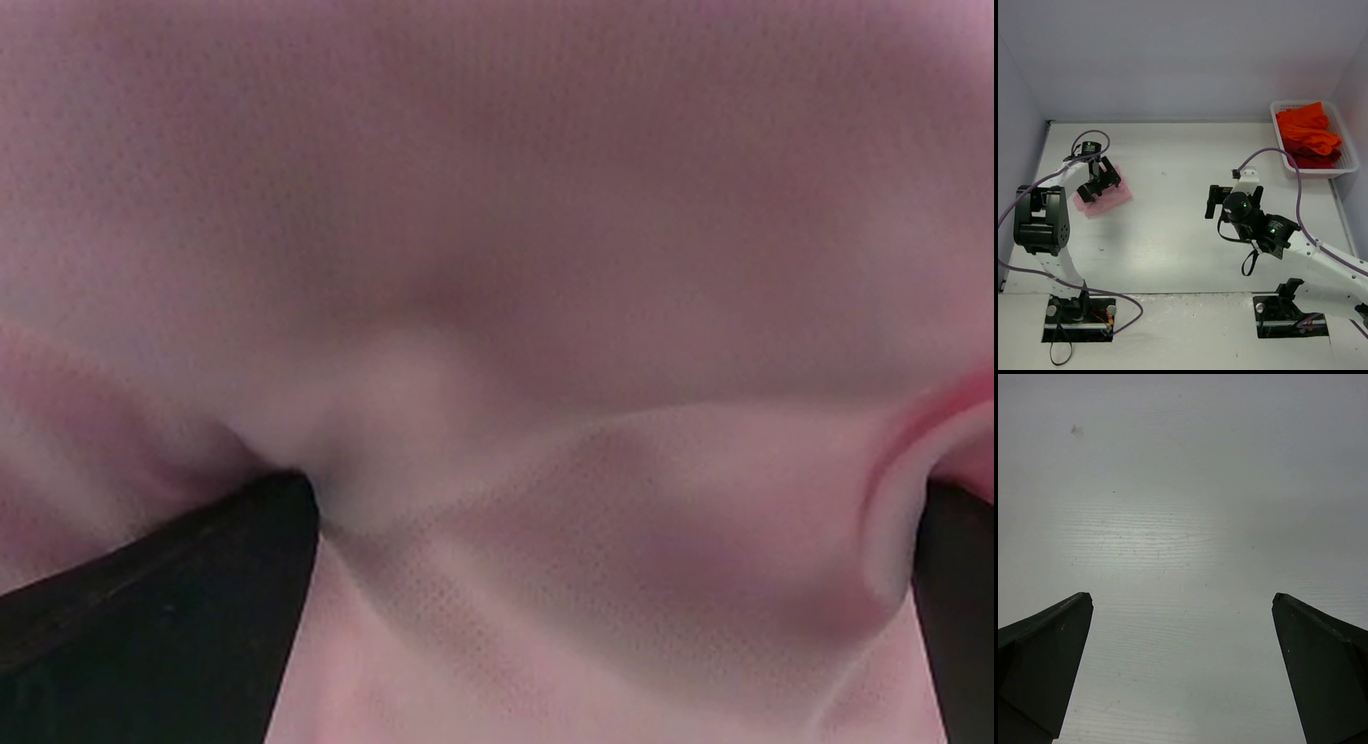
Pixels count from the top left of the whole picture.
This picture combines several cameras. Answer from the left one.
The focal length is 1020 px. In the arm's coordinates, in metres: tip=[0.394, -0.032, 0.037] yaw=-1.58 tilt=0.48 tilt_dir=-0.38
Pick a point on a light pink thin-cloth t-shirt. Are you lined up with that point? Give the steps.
Light pink thin-cloth t-shirt: at (605, 140)
Going straight down, the gripper lands at: (609, 502)
Gap right in the image: about -0.002 m
Gap up in the image: about 0.057 m
Image right, in the arm's axes = (cos(yaw), sin(yaw)) = (cos(-1.58), sin(-1.58)) = (-0.009, -1.000)
Image up, in the arm's axes = (-sin(yaw), cos(yaw)) = (1.000, -0.009)
Move = gap right * image right + gap up * image up = -0.002 * (-0.009, -1.000) + 0.057 * (1.000, -0.009) = (0.057, 0.001) m
New position = tip + move = (0.394, -0.032) + (0.057, 0.001) = (0.451, -0.031) m
Length of the move = sqrt(0.057^2 + 0.001^2) = 0.057 m
Lined up (within 0.02 m)? 0.057 >= 0.02, so no
